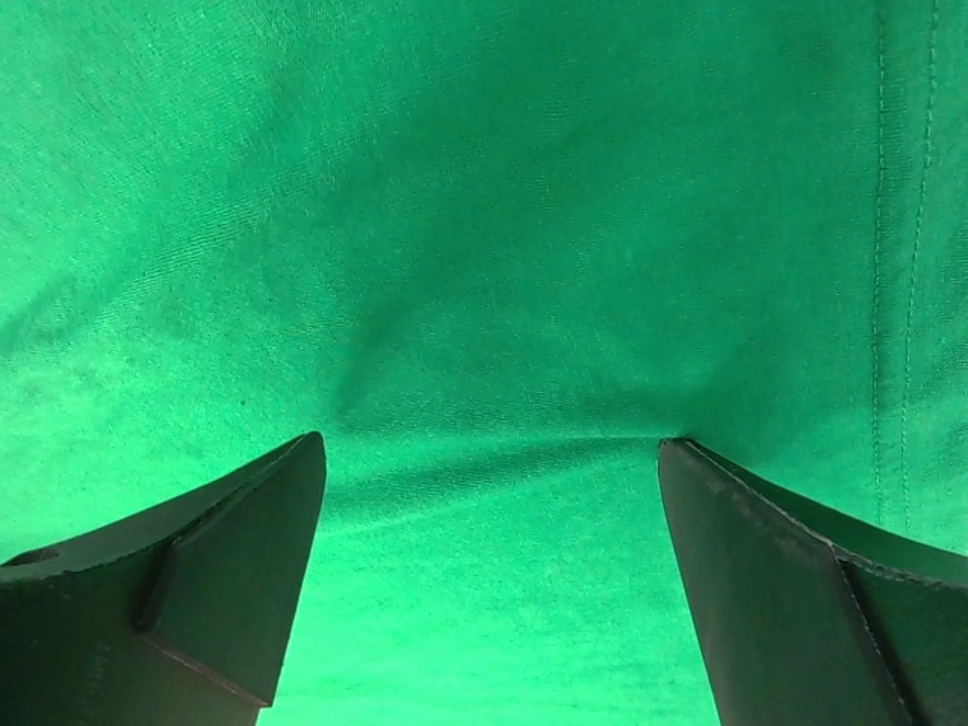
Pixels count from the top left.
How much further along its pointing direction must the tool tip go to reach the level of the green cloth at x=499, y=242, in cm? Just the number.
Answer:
1.3
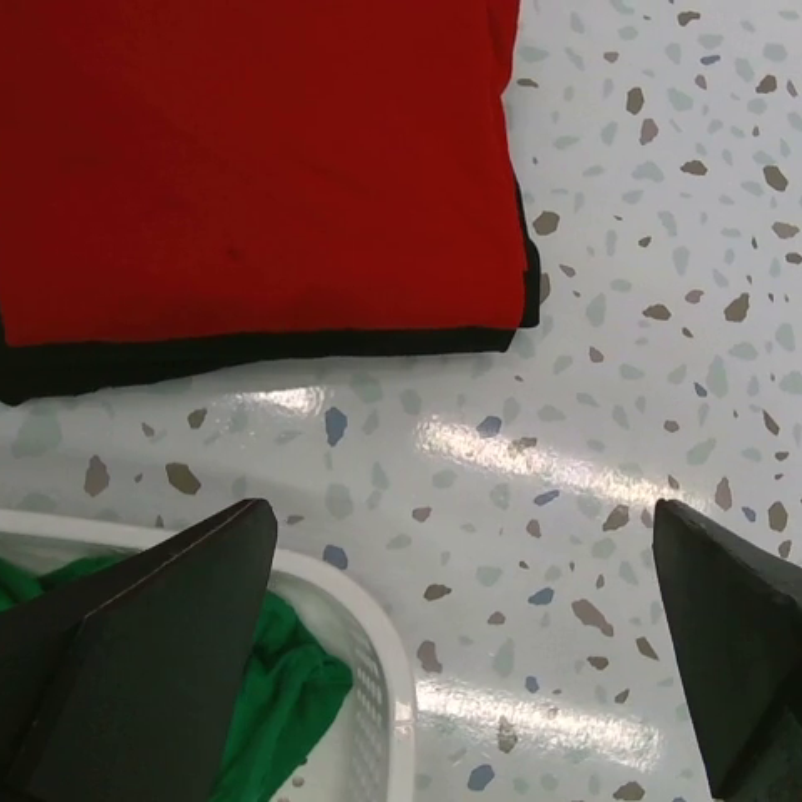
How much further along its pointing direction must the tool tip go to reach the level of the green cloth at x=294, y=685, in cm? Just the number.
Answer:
2.6
